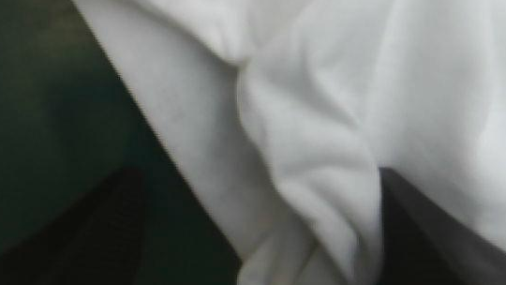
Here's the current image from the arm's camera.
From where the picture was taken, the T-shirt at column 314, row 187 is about 4.1 in away.
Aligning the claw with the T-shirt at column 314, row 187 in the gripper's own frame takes 0.5 in to the right and 0.5 in up.
